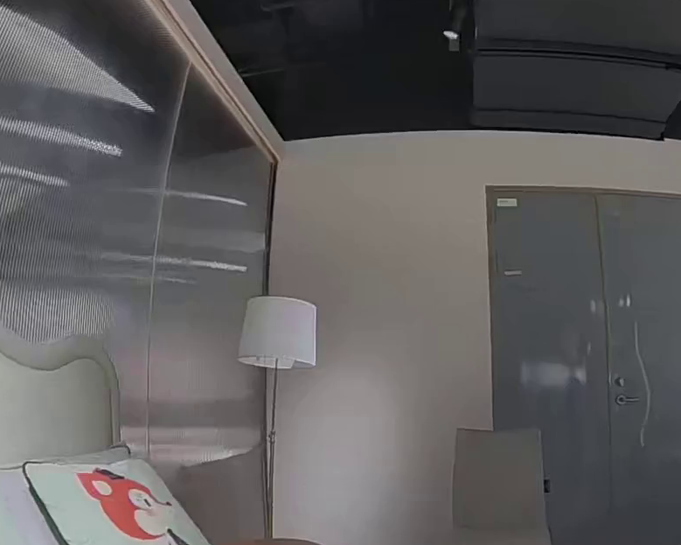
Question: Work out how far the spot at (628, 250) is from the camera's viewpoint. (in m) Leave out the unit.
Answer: 2.768

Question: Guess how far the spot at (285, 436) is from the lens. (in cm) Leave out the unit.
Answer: 285.4

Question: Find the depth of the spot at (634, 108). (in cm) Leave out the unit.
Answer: 272.3

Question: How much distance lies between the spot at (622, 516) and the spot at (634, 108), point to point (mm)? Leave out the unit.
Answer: 2587

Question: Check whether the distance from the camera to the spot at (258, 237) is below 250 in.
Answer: yes

